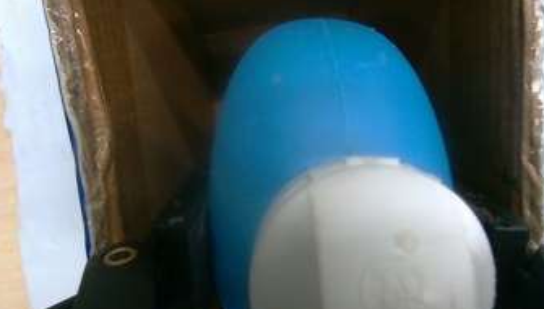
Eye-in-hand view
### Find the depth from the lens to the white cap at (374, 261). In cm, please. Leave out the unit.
5.2

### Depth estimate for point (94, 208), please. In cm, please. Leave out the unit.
7.7

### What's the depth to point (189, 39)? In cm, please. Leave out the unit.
17.3

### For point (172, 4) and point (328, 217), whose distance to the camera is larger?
point (172, 4)

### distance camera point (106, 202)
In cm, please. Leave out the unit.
7.8

